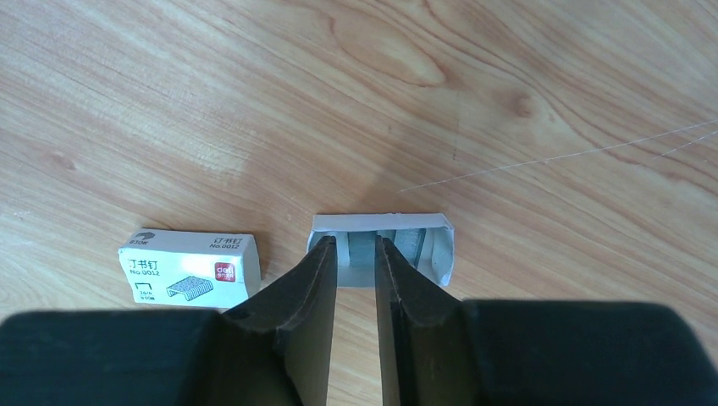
**Question:** Is point (171, 18) more remote from the camera than point (318, 356)?
**Answer:** yep

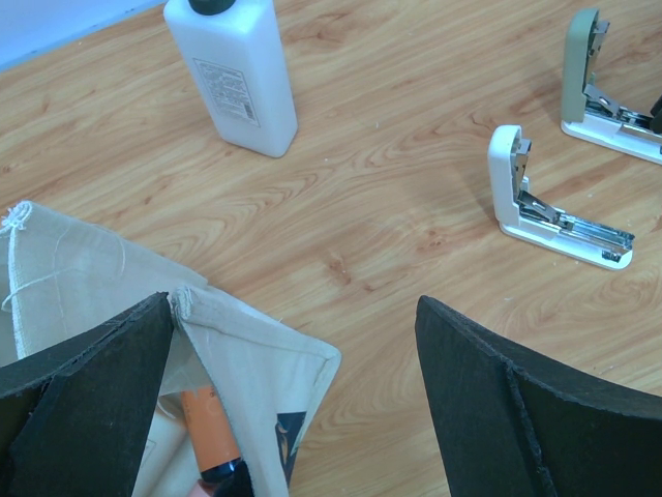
**Question:** Is point (505, 251) more remote from the camera than point (186, 77)?
**Answer:** nope

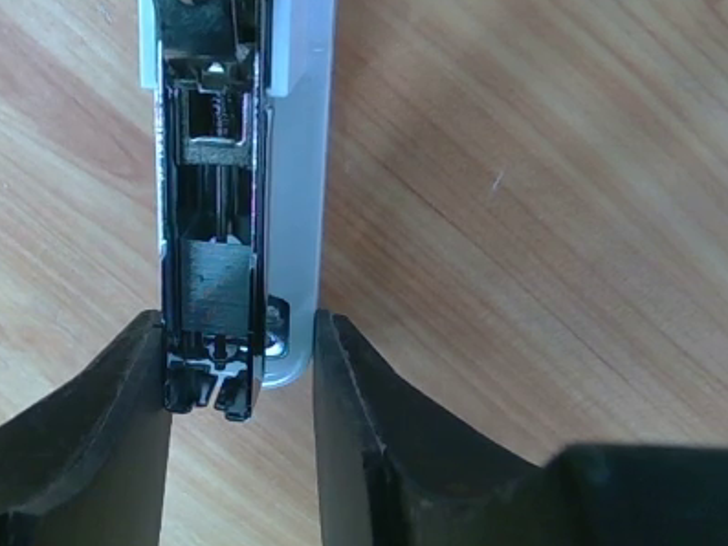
**Question:** Is point (70, 26) more remote from the camera than point (266, 400)?
**Answer:** nope

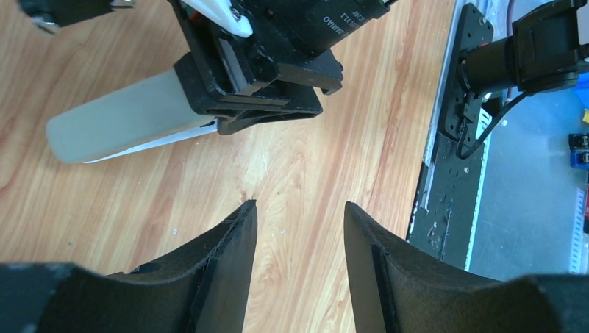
**Question:** Is point (40, 309) more remote from the camera than point (181, 15)?
**Answer:** nope

